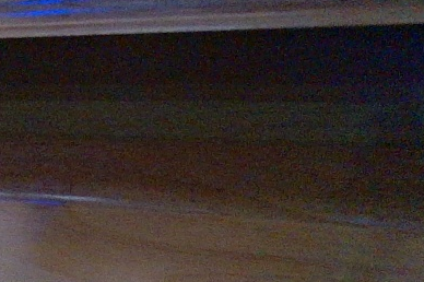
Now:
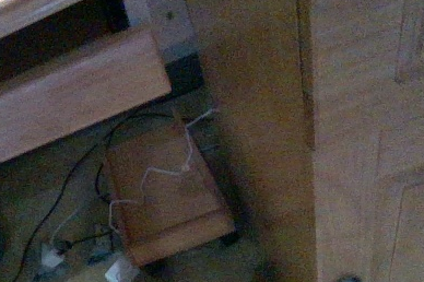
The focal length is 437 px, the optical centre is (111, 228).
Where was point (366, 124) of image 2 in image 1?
out of view
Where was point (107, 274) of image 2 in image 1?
out of view
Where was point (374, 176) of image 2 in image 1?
out of view
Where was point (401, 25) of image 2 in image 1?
out of view
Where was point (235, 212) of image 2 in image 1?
out of view
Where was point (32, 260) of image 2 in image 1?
hidden
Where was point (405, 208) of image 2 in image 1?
out of view
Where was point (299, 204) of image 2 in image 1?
out of view
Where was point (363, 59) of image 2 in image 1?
out of view
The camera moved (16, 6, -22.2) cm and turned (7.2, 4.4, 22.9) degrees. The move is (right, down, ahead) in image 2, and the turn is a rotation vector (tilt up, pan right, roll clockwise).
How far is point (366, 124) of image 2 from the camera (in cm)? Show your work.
Match in image 1: out of view, so can't triangulate
Depth ≈ 35.9 cm
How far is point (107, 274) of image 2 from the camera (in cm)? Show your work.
Match in image 1: out of view, so can't triangulate
Depth ≈ 108.8 cm
